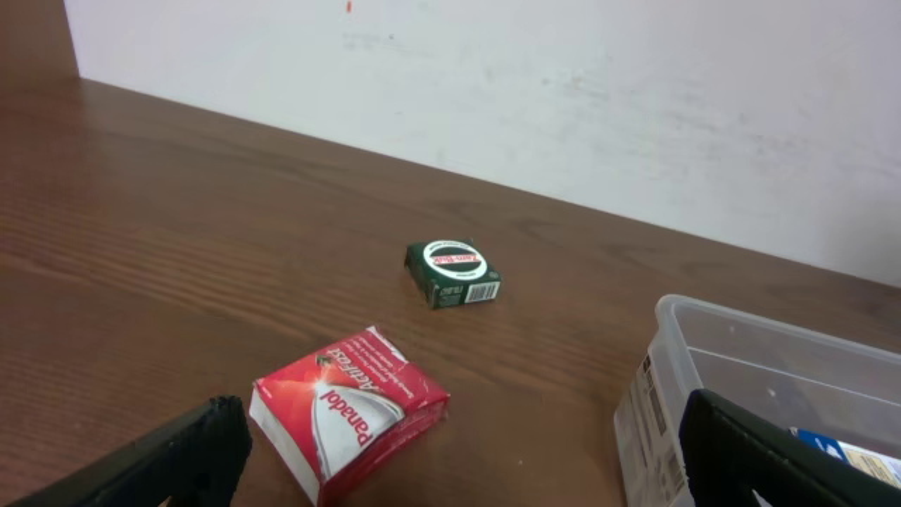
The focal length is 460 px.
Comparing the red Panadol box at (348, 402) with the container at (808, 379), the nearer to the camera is the red Panadol box.
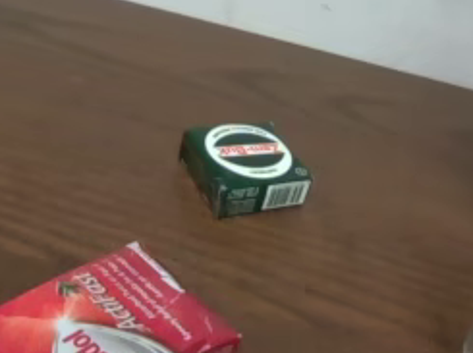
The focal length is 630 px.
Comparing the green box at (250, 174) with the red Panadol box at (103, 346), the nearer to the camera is the red Panadol box.
